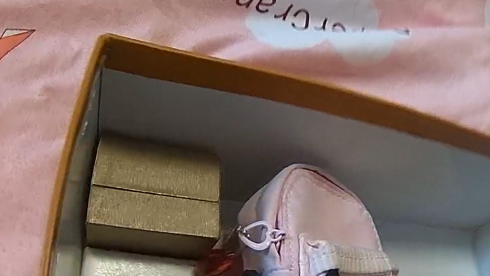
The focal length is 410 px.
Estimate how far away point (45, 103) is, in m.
0.20
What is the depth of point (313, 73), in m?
0.30
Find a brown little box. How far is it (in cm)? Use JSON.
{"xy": [153, 201], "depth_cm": 16.5}
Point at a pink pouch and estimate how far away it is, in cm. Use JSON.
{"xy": [305, 226], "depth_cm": 15.9}
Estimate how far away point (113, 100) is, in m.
0.15
